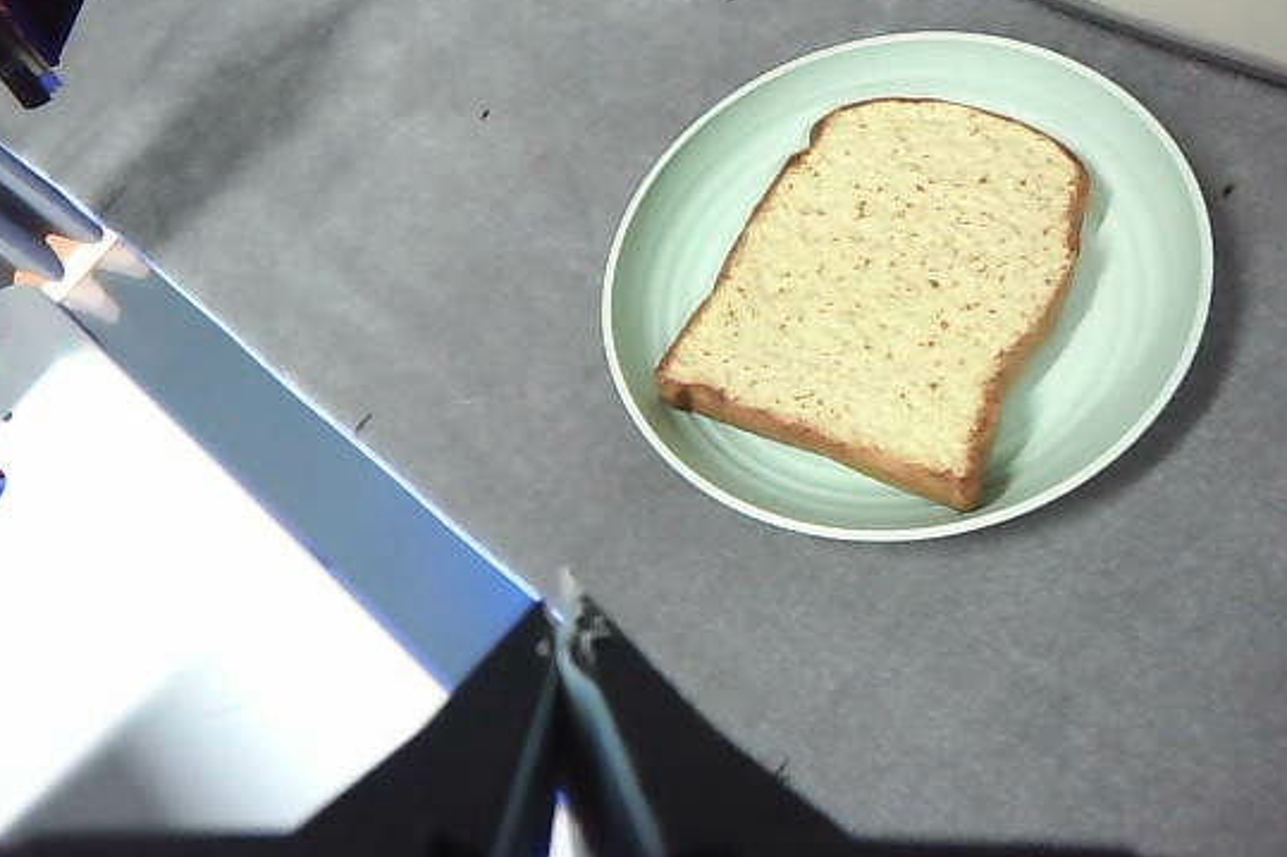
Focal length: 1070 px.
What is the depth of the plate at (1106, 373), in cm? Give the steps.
True span ≈ 19.4 cm
Edge pixels: (605, 287), (1209, 287)
Apparent span = 1209 - 605 = 604 px
Distance = focal length * true span / apparent span = 1070 * 19.4 / 604 = 34.4 cm
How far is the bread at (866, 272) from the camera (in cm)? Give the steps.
True span ≈ 11.0 cm
Edge pixels: (747, 222), (1037, 344)
Apparent span = sqrt((1037 - 747)^2 + (344 - 222)^2) = 315 px
Distance = focal length * true span / apparent span = 1070 * 11.0 / 315 = 37.4 cm
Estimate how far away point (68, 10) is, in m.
0.442
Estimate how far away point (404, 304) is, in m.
0.466
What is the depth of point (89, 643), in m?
0.446
